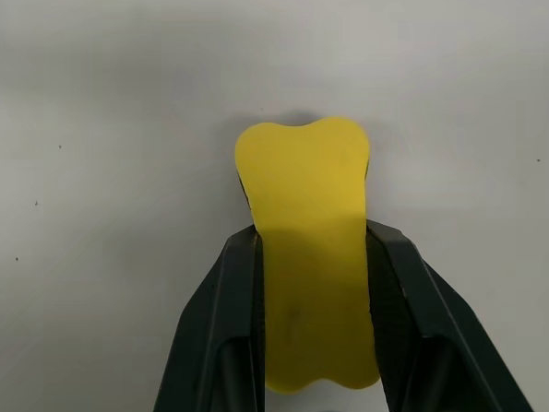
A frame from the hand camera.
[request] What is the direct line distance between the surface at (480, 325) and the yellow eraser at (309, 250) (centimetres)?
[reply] Somewhere around 4cm.
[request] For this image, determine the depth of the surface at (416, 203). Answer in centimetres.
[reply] Roughly 11cm.
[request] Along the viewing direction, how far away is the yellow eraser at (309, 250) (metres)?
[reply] It's 0.09m away.
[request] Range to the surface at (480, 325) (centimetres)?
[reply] Roughly 6cm.
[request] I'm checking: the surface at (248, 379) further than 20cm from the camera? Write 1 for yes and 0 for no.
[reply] 0
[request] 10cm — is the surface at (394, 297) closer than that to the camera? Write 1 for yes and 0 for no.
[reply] 1
